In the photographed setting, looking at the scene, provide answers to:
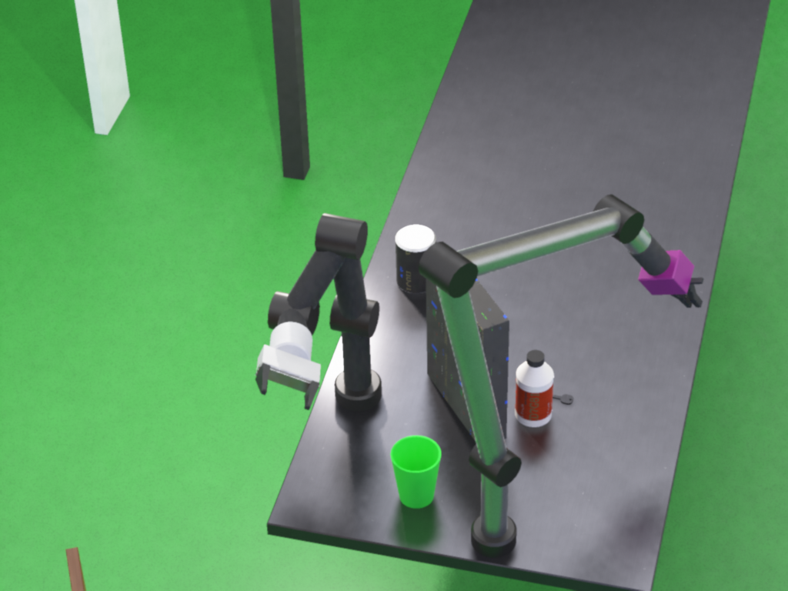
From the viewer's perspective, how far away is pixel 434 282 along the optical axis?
2729 millimetres

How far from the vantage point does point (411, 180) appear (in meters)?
3.91

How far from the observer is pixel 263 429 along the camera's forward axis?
4.30 m

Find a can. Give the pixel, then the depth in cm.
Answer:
(411, 255), 360.0 cm

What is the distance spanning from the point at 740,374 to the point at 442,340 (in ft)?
4.02

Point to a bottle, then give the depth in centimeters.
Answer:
[534,390], 335.1 centimeters

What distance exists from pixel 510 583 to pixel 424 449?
0.79 m

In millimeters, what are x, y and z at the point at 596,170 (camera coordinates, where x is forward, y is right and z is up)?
(3922, 398, 247)

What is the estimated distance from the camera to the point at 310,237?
476.6cm

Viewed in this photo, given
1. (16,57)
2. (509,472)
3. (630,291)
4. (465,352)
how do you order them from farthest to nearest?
(16,57), (630,291), (509,472), (465,352)

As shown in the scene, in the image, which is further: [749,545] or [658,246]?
[749,545]

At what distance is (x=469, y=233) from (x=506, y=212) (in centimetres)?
9.4

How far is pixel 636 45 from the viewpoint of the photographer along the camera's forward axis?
4.23m

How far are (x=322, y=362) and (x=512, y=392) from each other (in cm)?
104.2

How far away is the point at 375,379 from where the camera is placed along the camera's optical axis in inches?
135.98

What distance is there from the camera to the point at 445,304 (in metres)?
2.77

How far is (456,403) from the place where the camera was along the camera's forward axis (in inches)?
134.47

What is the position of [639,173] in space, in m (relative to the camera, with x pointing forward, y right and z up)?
(3.913, 0.483, 0.240)

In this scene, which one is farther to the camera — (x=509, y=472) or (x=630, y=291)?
(x=630, y=291)
